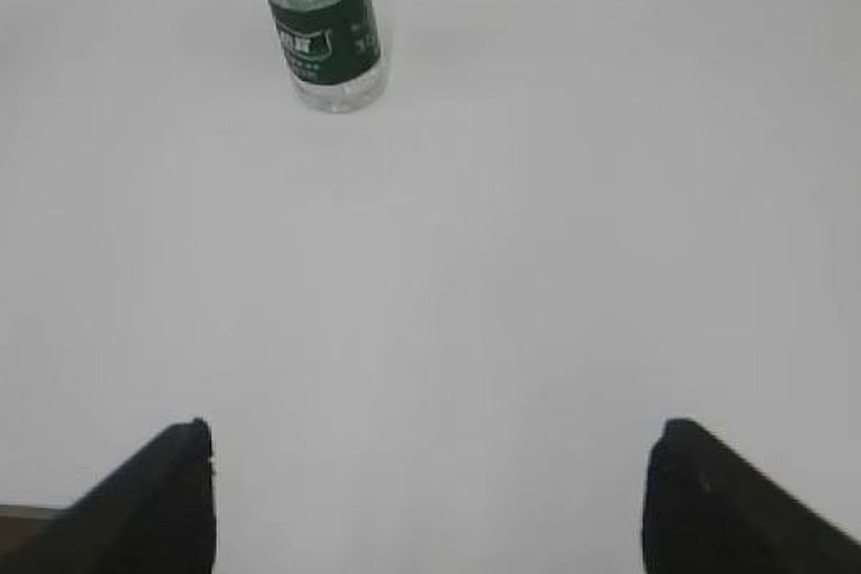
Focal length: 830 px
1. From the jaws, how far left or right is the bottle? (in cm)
left 4.8cm
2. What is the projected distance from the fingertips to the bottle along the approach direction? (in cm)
38.3cm
